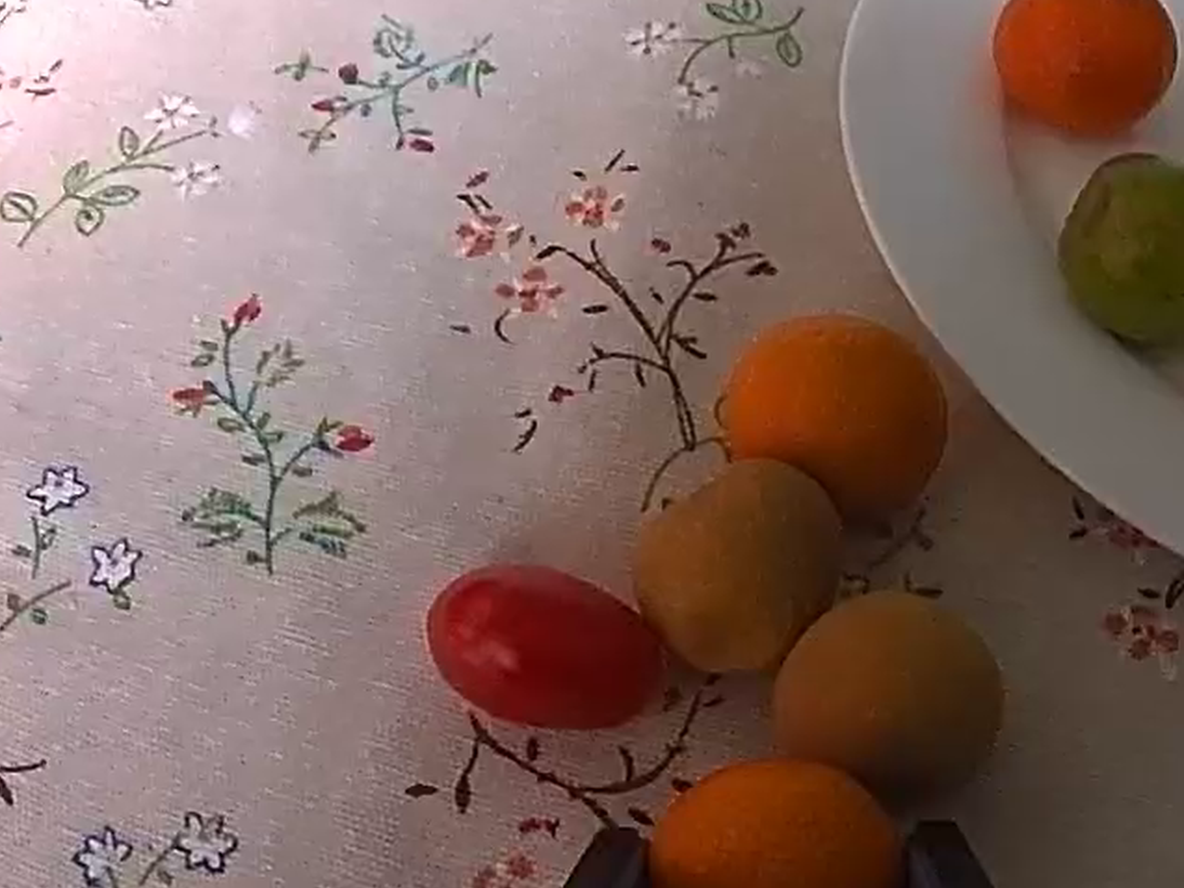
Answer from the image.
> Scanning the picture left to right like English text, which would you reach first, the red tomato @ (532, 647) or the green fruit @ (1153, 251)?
the red tomato
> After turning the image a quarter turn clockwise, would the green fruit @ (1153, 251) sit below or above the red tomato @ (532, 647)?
below
